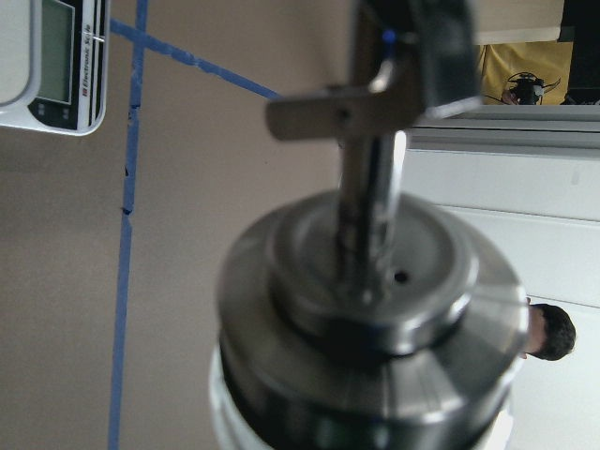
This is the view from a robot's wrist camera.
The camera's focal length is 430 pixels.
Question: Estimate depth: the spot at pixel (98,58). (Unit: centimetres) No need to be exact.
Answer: The depth is 26 centimetres.

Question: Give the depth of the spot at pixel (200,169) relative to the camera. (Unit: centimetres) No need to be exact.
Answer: Its depth is about 39 centimetres.

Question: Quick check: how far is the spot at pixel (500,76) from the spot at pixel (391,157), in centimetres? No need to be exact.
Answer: Straight line: 157 centimetres.

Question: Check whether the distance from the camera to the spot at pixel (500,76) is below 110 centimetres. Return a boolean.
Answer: false

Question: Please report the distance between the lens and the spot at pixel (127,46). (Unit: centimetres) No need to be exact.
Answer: Estimated at 30 centimetres.

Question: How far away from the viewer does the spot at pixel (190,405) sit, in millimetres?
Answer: Around 417 millimetres.

